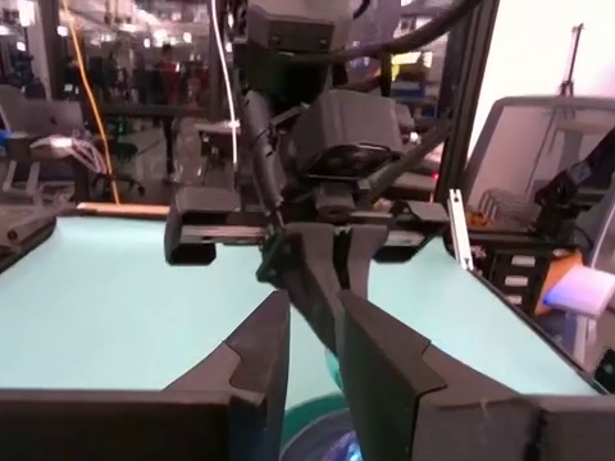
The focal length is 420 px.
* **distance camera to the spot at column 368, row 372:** 8 cm
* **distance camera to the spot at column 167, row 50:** 341 cm
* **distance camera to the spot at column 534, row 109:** 134 cm
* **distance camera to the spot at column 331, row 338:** 22 cm
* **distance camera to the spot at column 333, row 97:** 21 cm
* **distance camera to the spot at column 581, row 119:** 123 cm
